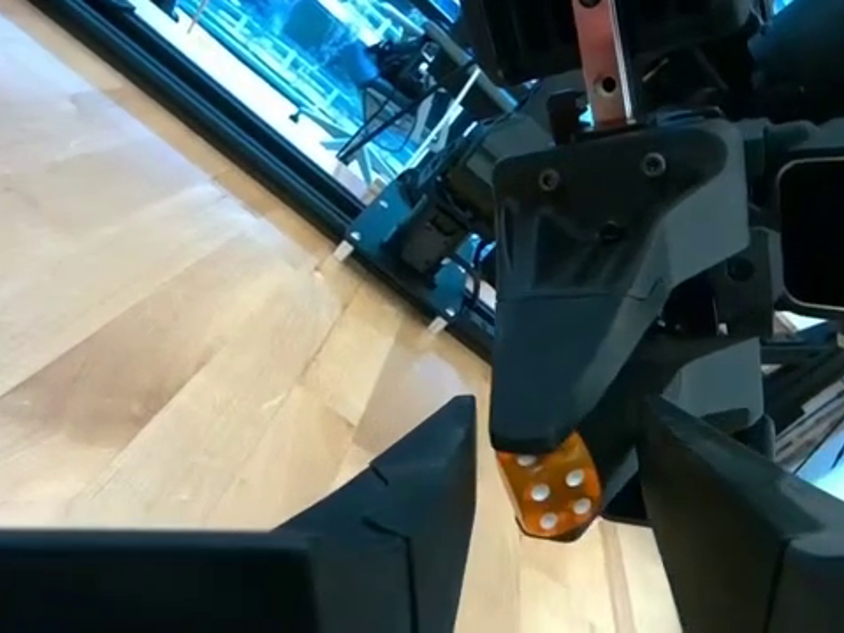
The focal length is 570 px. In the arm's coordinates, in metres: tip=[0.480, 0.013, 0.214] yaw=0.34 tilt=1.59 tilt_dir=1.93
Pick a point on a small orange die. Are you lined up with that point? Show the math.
Small orange die: at (547, 489)
Where the gripper would land if lowered vertically: (551, 421)
Offset right in the picture ≈ 0.005 m
Offset up in the picture ≈ -0.010 m
Picture right, in the arm's axes = (cos(yaw), sin(yaw)) = (cos(0.34), sin(0.34)) = (0.943, 0.333)
Picture up, in the arm's axes = (-sin(yaw), cos(yaw)) = (-0.333, 0.943)
Move = offset right × picture right + offset up × picture up = 0.005 × (0.943, 0.333) + (-0.010) × (-0.333, 0.943) = (0.008, -0.008) m
Goal = tip + move = (0.480, 0.013) + (0.008, -0.008) = (0.488, 0.005) m
Distance to move = √(0.008² + (-0.008)²) = 0.011 m
Lined up (within 0.02 m)? 0.011 < 0.02, so yes
